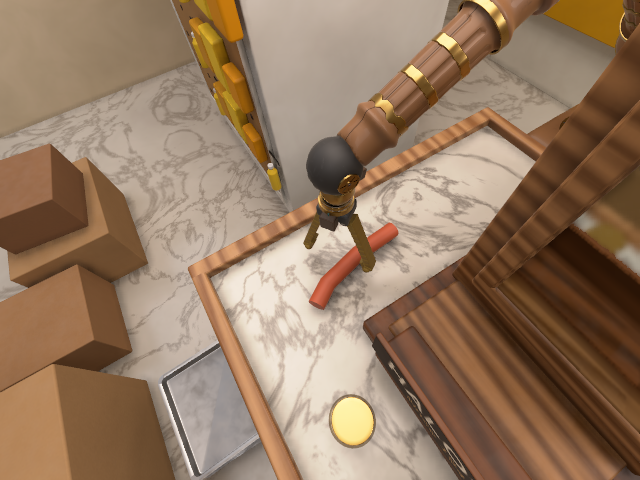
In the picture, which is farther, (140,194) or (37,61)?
(37,61)

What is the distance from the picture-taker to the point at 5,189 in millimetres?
1371

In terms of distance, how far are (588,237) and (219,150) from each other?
2186mm

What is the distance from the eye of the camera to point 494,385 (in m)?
0.626

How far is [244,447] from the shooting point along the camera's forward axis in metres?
1.170

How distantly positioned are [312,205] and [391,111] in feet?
1.598

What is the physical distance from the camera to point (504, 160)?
0.986 meters

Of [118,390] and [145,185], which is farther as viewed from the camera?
[145,185]

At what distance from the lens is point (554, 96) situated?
220.2 centimetres

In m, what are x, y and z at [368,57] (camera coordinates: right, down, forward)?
(0.195, -0.732, 1.257)

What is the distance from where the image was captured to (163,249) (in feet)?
6.014

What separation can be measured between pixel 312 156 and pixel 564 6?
7.614ft

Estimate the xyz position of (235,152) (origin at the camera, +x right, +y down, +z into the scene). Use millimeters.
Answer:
(-588, -609, 2180)

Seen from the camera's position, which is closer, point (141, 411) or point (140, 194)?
point (141, 411)

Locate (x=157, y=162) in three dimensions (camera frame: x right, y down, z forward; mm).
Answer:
(-1135, -541, 2186)

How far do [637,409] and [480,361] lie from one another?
24.0 cm

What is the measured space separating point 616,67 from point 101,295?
1.907 metres

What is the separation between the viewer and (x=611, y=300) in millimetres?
390

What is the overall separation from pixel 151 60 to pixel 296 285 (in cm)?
272.8

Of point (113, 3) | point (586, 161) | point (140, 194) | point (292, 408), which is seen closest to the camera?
point (586, 161)

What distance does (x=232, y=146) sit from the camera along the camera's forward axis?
7.253ft

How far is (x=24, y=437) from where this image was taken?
906 mm

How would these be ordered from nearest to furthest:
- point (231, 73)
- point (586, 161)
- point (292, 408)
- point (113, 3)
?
point (586, 161) < point (292, 408) < point (231, 73) < point (113, 3)
